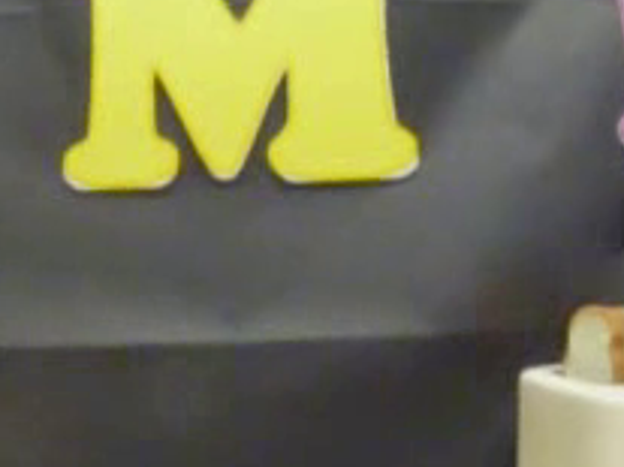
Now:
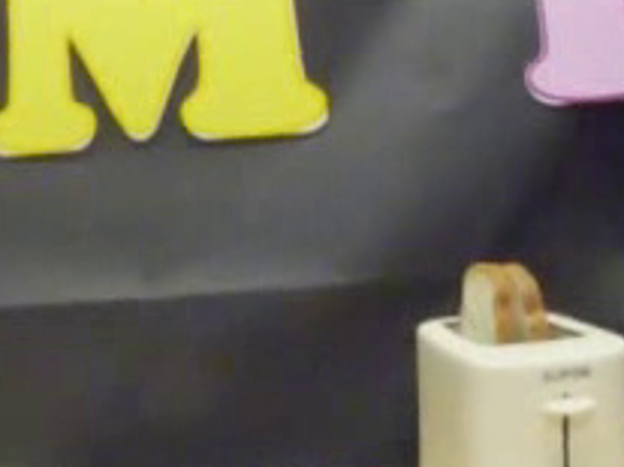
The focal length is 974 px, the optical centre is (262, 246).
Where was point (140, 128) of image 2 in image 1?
[225, 166]
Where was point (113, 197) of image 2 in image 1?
[193, 236]
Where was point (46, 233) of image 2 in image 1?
[122, 271]
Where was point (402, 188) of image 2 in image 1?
[491, 237]
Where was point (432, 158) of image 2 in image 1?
[521, 207]
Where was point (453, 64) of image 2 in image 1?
[545, 113]
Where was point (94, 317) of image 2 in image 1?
[170, 361]
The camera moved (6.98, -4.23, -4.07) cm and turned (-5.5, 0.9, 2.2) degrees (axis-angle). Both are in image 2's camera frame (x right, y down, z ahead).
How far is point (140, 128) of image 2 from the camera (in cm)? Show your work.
Match in image 1: (225, 166)
Lens distortion: too large to triangulate
Depth by eye ≈ 97.6 cm
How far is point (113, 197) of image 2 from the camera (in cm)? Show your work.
Match in image 1: (193, 236)
Lens distortion: too large to triangulate
Depth by eye ≈ 97.3 cm
